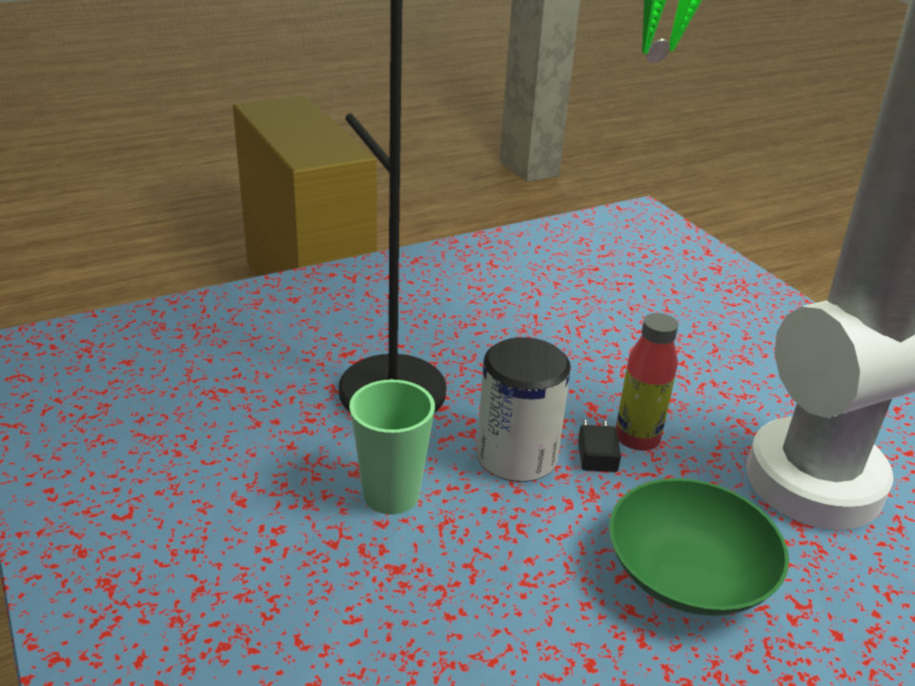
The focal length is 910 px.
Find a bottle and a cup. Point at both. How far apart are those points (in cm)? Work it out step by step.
Bottle: pixel (648, 384), depth ≈ 80.9 cm
Cup: pixel (392, 450), depth ≈ 71.7 cm
Difference in the image plane ≈ 22.5 cm
Depth difference = 80.9 - 71.7 = 9.2 cm
Total distance = √(difference in the image plane² + depth difference²) = √(22.5² + 9.2²) = 24.3 cm
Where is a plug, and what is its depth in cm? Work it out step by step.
Location: (599, 448)
Opposite edges: (598, 471), (600, 425)
Apparent span = √((600 - 598)² + (471 - 425)²) = 46 px
Real span ≈ 4.3 cm
Depth = focal length × real span / apparent span = 910 × 4.3 / 46 = 85.1 cm
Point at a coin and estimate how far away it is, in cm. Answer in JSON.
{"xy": [658, 50], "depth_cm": 90.2}
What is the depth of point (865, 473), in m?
0.79
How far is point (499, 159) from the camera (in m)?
3.09
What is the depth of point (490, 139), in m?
3.26
